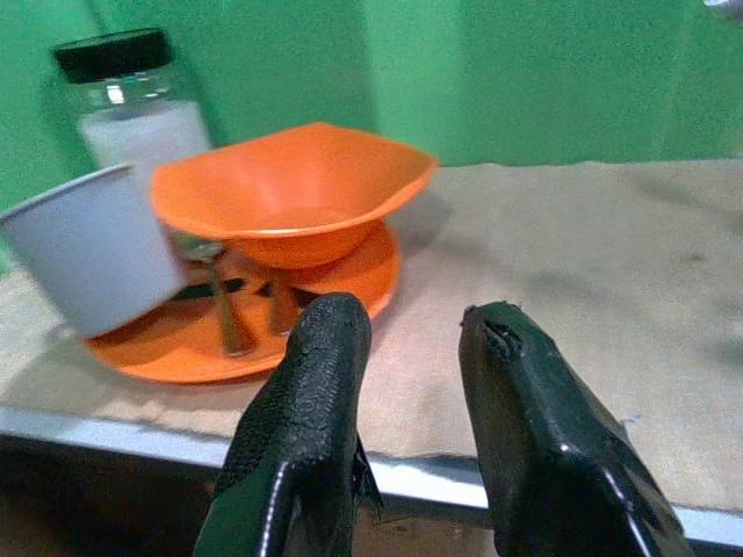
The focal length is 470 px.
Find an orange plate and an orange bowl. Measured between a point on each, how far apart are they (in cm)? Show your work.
Orange plate: at (171, 345), depth ≈ 28.4 cm
Orange bowl: at (295, 197), depth ≈ 38.0 cm
Difference in the image plane ≈ 12.1 cm
Depth difference = 38.0 − 28.4 = 9.6 cm
Total distance = √(difference in the image plane² + depth difference²) = √(12.1² + 9.6²) = 15.4 cm
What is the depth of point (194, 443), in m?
0.24
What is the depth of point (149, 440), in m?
0.24
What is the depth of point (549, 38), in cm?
37.3
